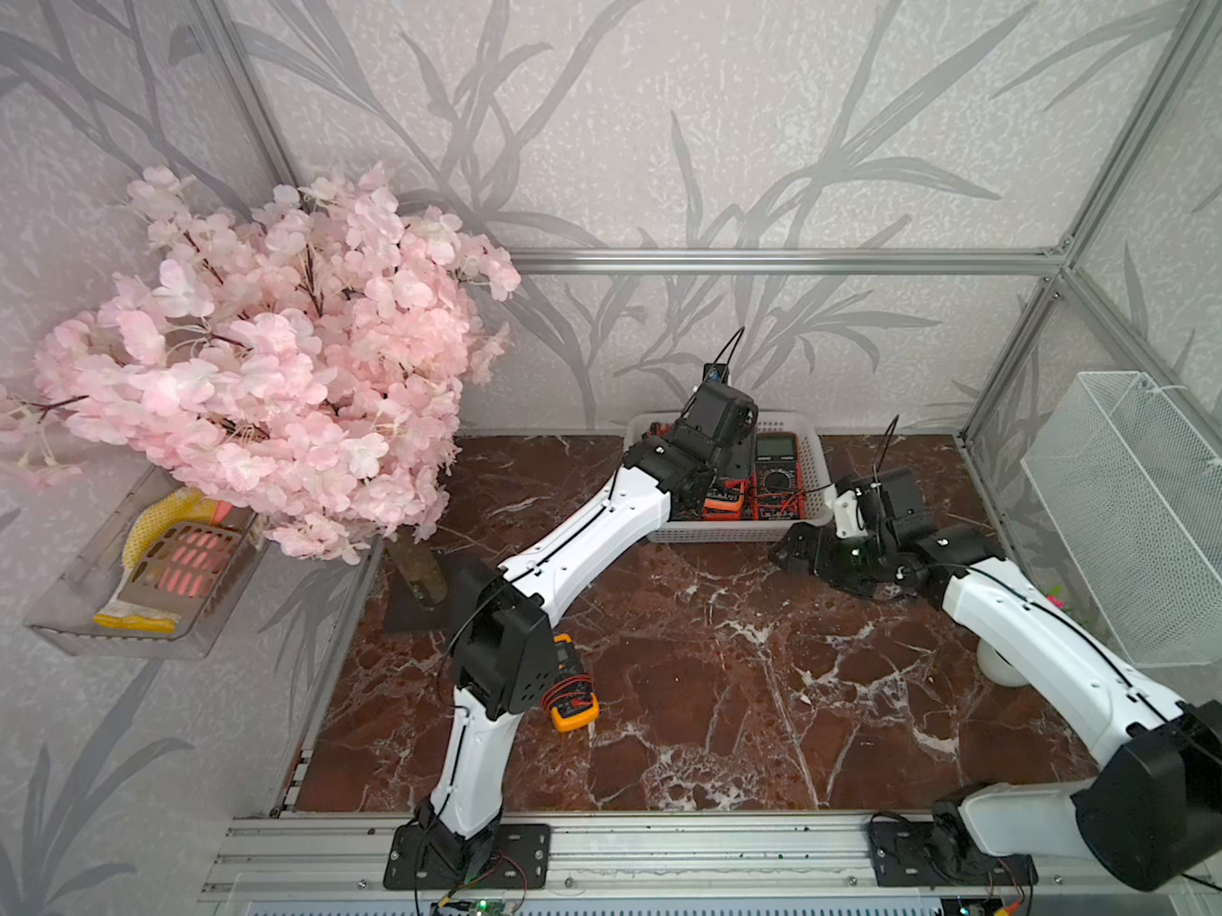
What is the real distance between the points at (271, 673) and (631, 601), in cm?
53.8
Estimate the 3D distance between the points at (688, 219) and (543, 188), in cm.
22.6
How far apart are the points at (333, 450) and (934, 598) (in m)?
0.56
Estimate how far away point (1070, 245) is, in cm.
93.3
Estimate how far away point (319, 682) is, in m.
0.95
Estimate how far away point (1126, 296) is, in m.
0.87
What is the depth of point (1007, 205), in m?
0.92
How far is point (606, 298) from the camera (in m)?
1.04
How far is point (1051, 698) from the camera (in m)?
0.49
